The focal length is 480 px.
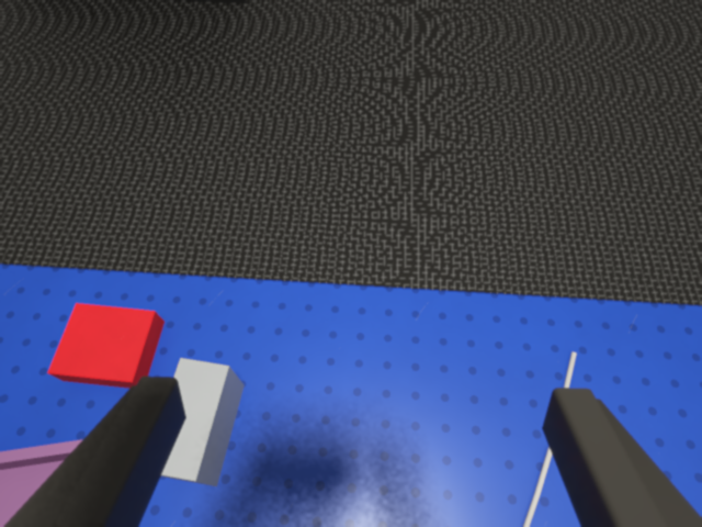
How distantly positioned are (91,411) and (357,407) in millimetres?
206

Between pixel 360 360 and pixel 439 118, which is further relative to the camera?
pixel 439 118

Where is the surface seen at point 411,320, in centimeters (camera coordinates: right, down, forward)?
(5.2, 4.8, 40.7)

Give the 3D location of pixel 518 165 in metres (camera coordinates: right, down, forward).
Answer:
(0.507, -0.297, 1.449)

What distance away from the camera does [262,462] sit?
354 millimetres

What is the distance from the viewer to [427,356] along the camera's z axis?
392 mm

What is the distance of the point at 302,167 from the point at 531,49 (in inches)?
37.40

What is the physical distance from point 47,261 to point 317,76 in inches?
39.53

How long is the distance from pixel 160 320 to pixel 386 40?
1.596 meters

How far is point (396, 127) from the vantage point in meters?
1.518

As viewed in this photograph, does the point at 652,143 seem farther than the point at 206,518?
Yes

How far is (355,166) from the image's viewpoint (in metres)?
1.444

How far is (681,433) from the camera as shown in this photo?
1.197ft

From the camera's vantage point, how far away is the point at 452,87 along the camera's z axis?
1.606 m

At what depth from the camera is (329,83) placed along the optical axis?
161.1 cm

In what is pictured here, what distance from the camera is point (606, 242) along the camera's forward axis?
132.1cm

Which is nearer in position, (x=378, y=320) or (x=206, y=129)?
(x=378, y=320)
